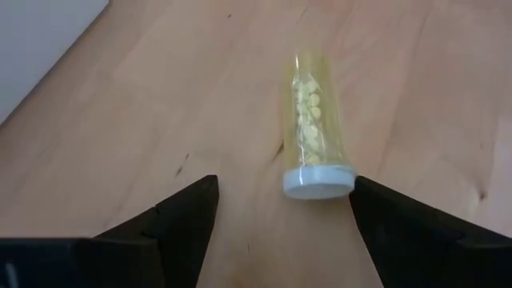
Input: What move in the plane at right angles to the fingers makes the tool tip face the pale yellow medicine bottle head-on?
[a] 0.015 metres to the right, then 0.024 metres down
[b] 0.015 metres to the right, then 0.024 metres up
Output: [b] 0.015 metres to the right, then 0.024 metres up
